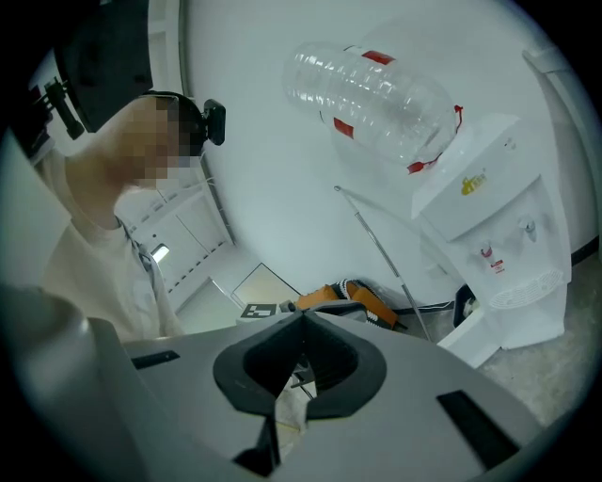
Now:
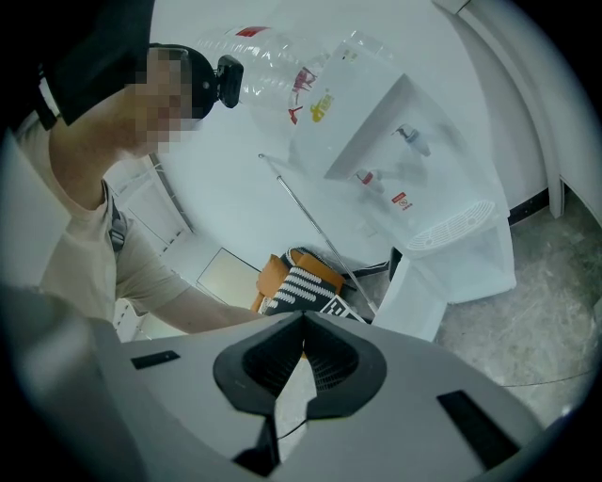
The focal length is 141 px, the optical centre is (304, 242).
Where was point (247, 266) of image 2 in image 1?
[286, 286]
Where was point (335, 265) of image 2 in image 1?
[389, 301]
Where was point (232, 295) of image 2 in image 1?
hidden
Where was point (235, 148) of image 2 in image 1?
[306, 175]
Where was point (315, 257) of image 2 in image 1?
[370, 291]
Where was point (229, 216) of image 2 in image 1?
[280, 237]
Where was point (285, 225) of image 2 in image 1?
[344, 256]
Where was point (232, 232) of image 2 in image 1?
[279, 253]
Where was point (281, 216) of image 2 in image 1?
[343, 248]
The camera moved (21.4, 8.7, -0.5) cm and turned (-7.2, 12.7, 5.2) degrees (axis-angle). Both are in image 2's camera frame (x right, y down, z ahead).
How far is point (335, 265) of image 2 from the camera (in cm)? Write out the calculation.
Same point in image 1: (389, 301)
Lens distortion: too large to triangulate
Estimated depth ≈ 123.5 cm
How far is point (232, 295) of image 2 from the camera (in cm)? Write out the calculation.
Same point in image 1: hidden, so can't triangulate
Estimated depth ≈ 258.1 cm
